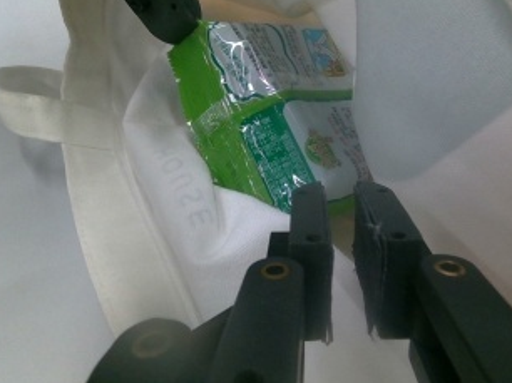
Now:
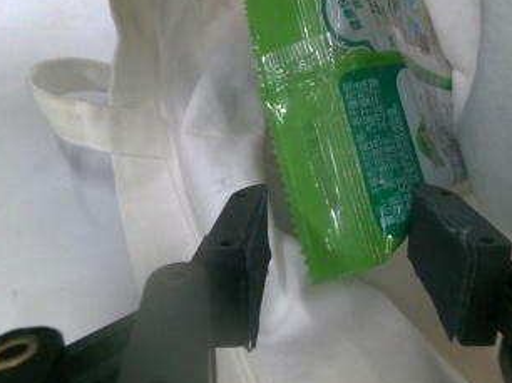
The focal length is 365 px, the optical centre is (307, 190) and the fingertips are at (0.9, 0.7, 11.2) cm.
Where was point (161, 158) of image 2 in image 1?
[112, 150]
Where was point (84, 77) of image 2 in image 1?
[42, 82]
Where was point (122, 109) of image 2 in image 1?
[74, 104]
